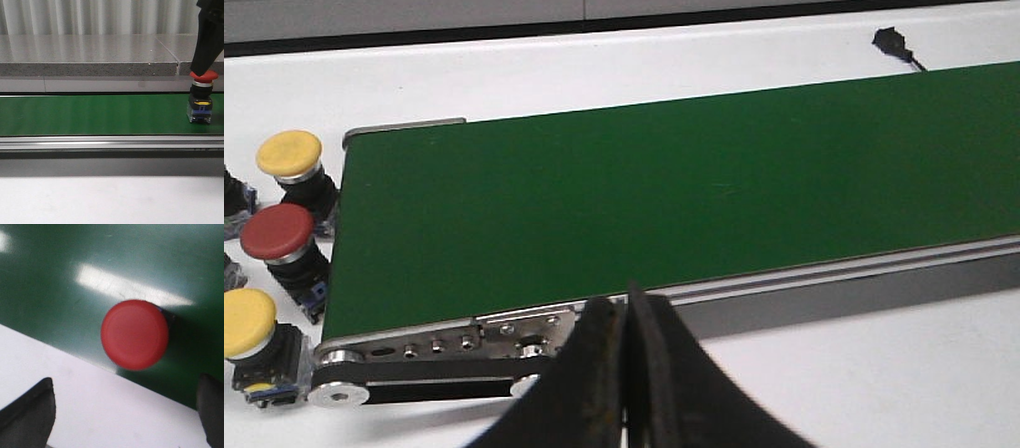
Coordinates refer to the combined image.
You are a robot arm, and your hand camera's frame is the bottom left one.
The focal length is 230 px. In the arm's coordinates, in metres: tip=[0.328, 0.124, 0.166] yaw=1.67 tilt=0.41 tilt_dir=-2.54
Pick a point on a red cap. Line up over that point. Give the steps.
Red cap: at (134, 334)
Where the gripper would land: (150, 367)
Gap right in the image ≈ 0.003 m
Gap up in the image ≈ 0.030 m
Image right, in the arm's axes = (cos(yaw), sin(yaw)) = (cos(1.67), sin(1.67)) = (-0.099, 0.995)
Image up, in the arm's axes = (-sin(yaw), cos(yaw)) = (-0.995, -0.099)
Move = gap right * image right + gap up * image up = 0.003 * (-0.099, 0.995) + 0.030 * (-0.995, -0.099) = (-0.030, 0.000) m
New position = tip + move = (0.328, 0.124) + (-0.030, 0.000) = (0.298, 0.124) m
Length of the move = sqrt((-0.030)^2 + 0.000^2) = 0.030 m
Lined up already (within 0.02 m)? 0.030 >= 0.02, so no
